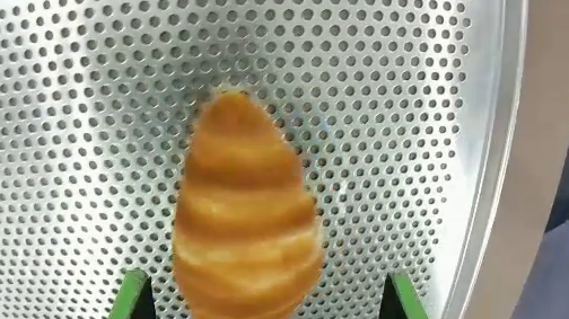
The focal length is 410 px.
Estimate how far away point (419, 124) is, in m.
0.194
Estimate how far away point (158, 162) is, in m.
0.187
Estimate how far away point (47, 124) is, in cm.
17.4
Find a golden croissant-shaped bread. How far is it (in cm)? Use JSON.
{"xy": [247, 250], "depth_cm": 15.9}
